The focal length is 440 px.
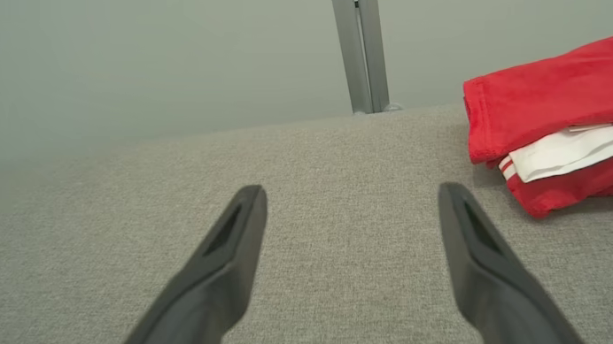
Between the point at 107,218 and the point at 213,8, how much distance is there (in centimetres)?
38.3

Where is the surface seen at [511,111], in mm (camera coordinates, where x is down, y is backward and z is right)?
(-44, -307, 150)

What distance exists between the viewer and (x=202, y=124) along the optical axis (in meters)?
0.75

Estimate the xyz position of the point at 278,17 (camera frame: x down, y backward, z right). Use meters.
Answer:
(-0.225, -0.629, -0.039)

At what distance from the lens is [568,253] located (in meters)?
0.24

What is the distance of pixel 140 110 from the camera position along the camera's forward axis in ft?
2.46

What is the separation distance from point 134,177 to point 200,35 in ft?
1.02

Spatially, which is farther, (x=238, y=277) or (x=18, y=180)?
(x=18, y=180)

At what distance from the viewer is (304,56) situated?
0.66 meters

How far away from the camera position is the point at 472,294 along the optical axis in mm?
83

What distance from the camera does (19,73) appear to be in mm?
756

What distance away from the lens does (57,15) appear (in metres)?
0.69

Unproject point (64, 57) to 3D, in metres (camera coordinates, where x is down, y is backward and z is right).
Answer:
(-0.187, -0.725, -0.394)

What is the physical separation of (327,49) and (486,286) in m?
0.60

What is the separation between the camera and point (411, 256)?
26.5 cm

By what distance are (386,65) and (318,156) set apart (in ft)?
1.01

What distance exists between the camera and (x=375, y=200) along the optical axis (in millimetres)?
320

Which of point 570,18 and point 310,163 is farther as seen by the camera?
point 570,18

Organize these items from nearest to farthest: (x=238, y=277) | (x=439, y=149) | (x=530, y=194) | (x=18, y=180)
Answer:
(x=238, y=277)
(x=530, y=194)
(x=439, y=149)
(x=18, y=180)

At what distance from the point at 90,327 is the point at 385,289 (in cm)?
18.3

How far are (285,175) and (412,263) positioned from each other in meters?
0.15

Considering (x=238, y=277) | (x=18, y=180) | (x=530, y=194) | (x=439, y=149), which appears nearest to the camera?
(x=238, y=277)

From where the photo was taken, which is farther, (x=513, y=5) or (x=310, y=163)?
(x=513, y=5)
